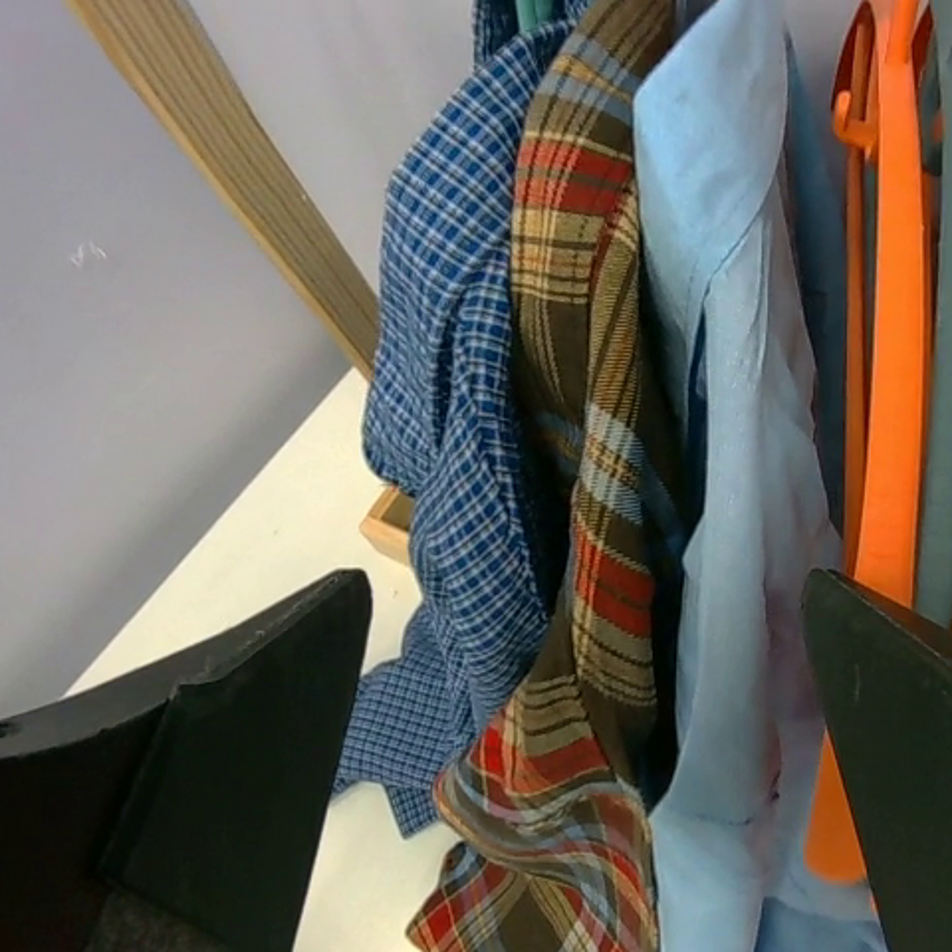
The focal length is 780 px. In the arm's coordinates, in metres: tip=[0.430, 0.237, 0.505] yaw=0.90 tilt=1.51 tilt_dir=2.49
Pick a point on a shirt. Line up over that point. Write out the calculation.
Shirt: at (736, 887)
Where the gripper would land: (658, 766)
Gap right in the image ≈ 0.019 m
Gap up in the image ≈ -0.032 m
Image right, in the arm's axes = (cos(yaw), sin(yaw)) = (cos(0.90), sin(0.90)) = (0.622, 0.783)
Image up, in the arm's axes = (-sin(yaw), cos(yaw)) = (-0.783, 0.622)
Move = gap right × image right + gap up × image up = 0.019 × (0.622, 0.783) + (-0.032) × (-0.783, 0.622) = (0.037, -0.005) m
New position = tip + move = (0.430, 0.237) + (0.037, -0.005) = (0.467, 0.232) m
Length of the move = √(0.037² + (-0.005)²) = 0.037 m
Lined up to begin with (within 0.02 m)? 0.037 ≥ 0.02, so no
